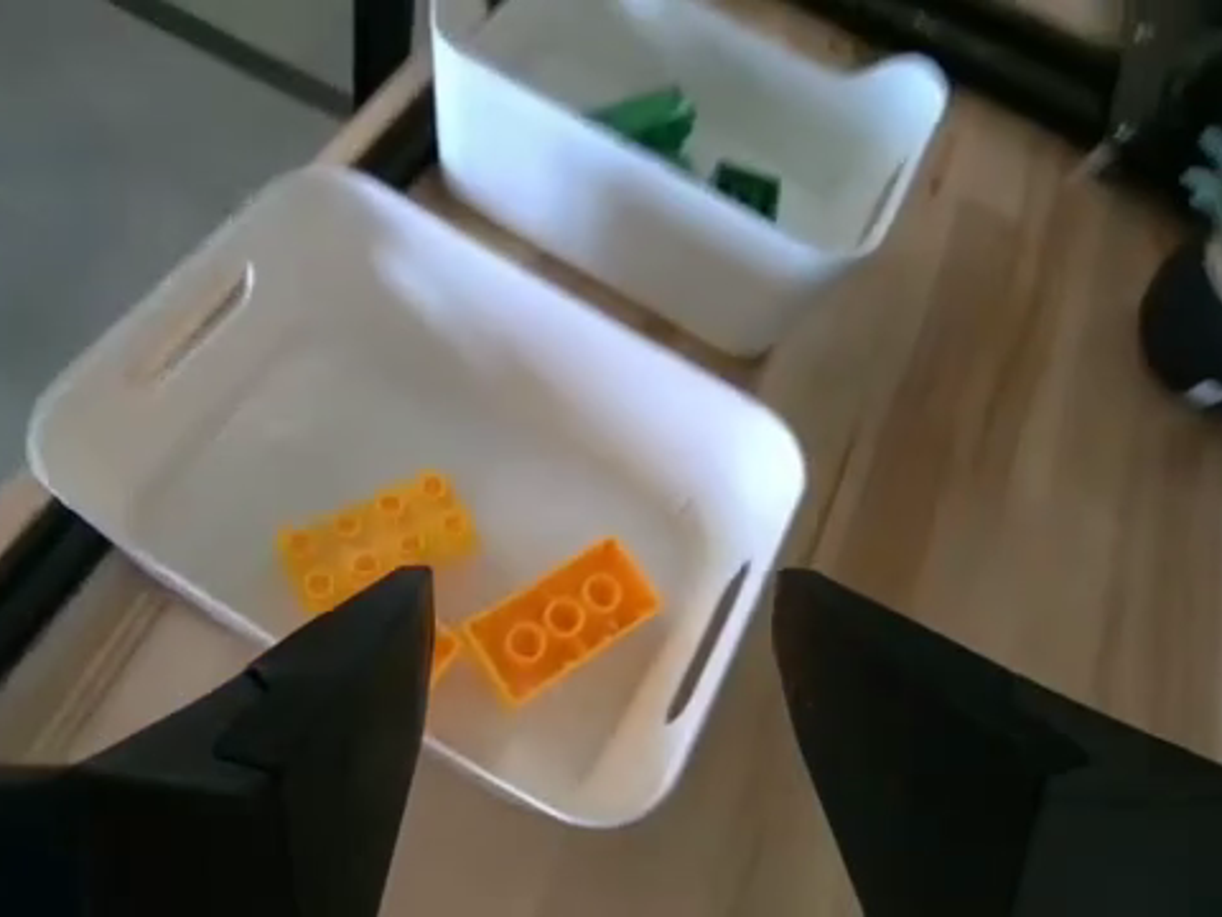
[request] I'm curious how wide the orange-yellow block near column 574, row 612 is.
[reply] 3.0cm
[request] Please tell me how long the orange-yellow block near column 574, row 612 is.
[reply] 6.2cm
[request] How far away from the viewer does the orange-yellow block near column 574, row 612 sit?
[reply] 27.7cm
